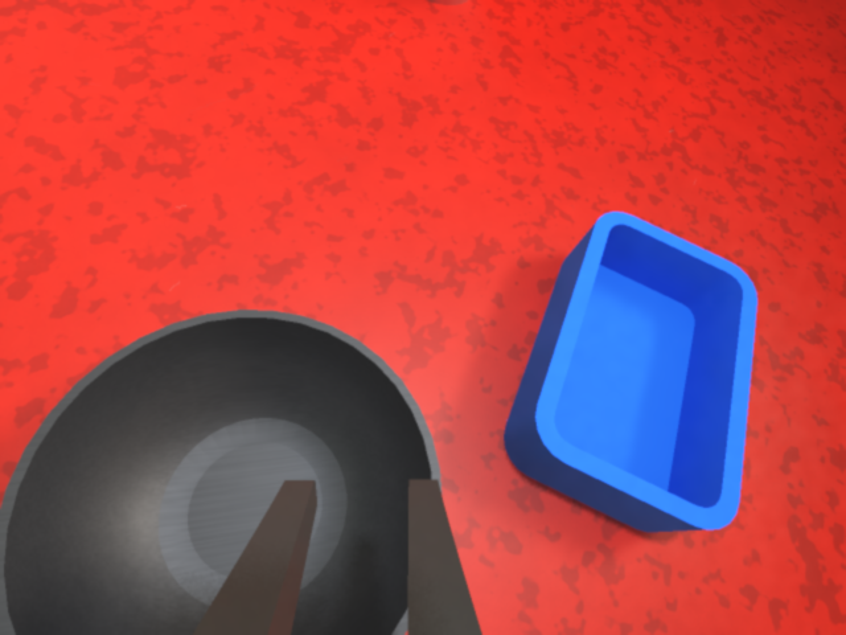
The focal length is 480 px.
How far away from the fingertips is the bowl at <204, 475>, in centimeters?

10.6

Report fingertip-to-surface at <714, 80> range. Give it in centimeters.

41.0

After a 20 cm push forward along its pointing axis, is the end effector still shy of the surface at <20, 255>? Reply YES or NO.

NO.

